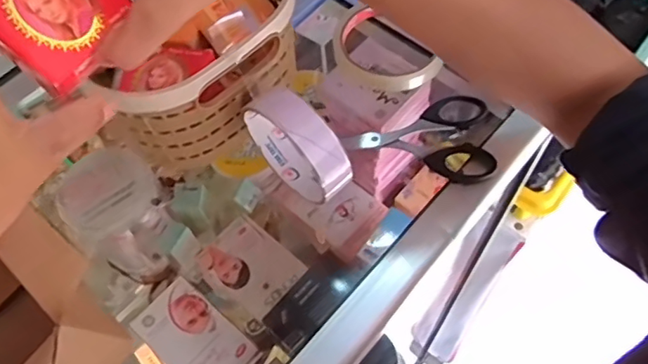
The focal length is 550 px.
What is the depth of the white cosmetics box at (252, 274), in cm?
57.1
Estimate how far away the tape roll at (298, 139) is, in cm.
36.0
